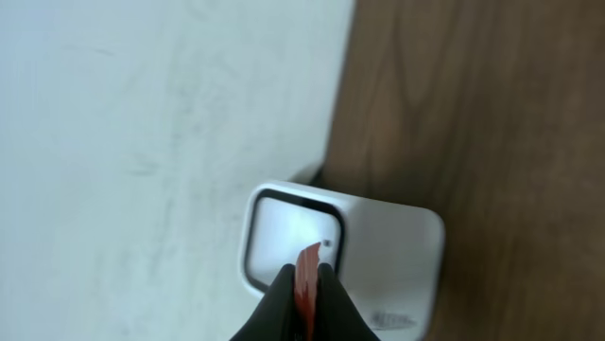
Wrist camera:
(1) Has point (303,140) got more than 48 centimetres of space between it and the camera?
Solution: no
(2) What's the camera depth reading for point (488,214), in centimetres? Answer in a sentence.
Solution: I'd estimate 17.5 centimetres.
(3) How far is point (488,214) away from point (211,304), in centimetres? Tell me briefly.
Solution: Looks like 25.0 centimetres.
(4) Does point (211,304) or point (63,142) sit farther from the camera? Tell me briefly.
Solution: point (211,304)
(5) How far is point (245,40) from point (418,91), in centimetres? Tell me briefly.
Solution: About 15.4 centimetres.
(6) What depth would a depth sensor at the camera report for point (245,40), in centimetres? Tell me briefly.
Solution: 27.1 centimetres or so.
